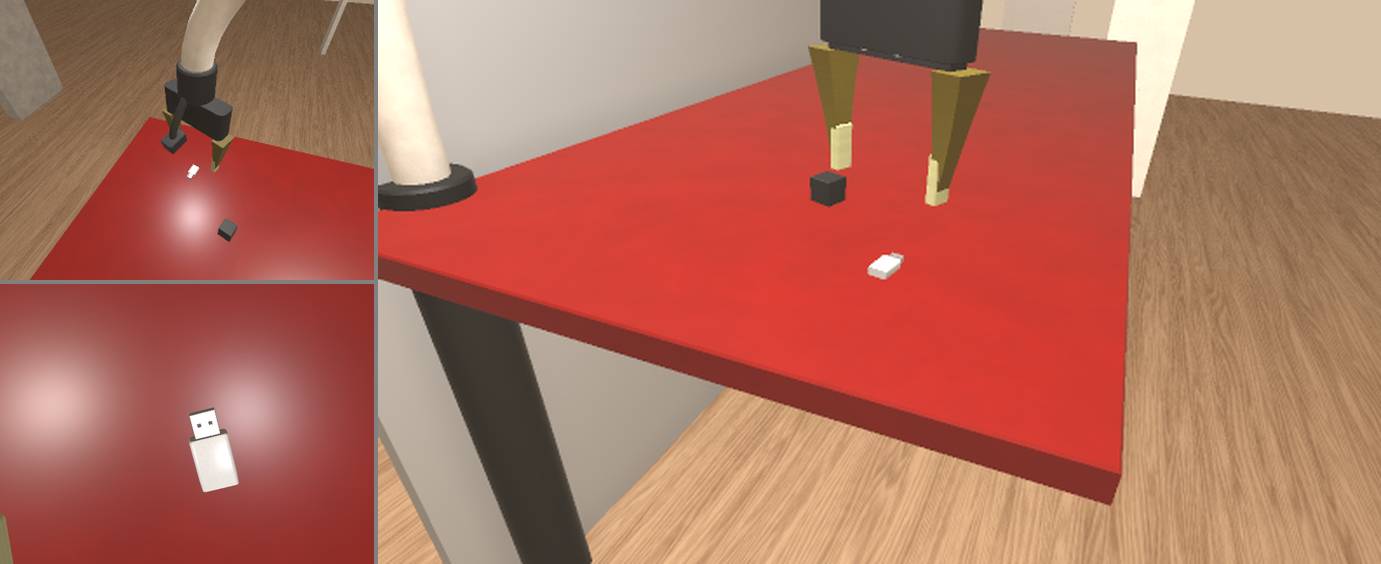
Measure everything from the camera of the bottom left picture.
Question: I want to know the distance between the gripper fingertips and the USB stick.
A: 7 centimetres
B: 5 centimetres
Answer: A

